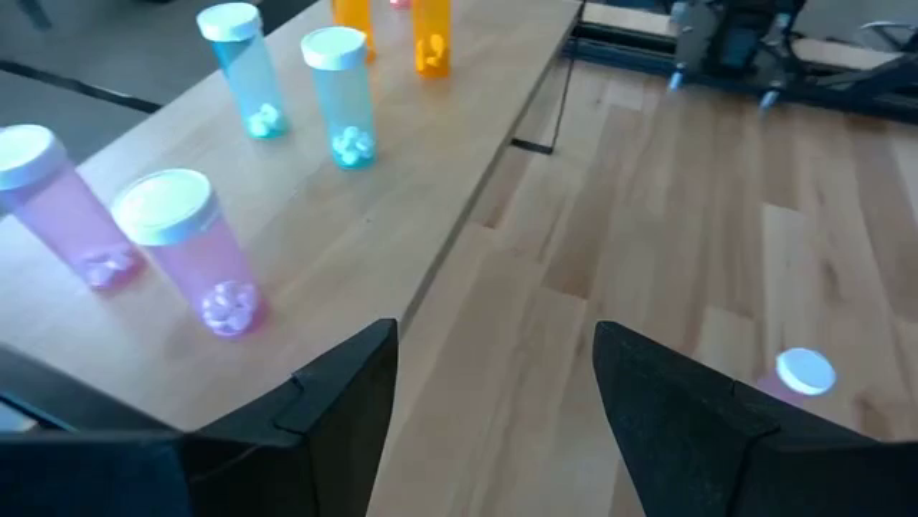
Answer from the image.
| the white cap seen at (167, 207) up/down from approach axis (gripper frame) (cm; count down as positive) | -2.5 |
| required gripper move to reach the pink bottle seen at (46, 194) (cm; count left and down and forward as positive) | 14.9, -2.4, 5.5 |
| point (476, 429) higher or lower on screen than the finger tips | lower |
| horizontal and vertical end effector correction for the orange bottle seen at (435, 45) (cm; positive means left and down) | 2.7, -8.3 |
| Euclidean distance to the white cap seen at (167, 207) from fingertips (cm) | 10.3 |
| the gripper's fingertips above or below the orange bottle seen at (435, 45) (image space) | below |
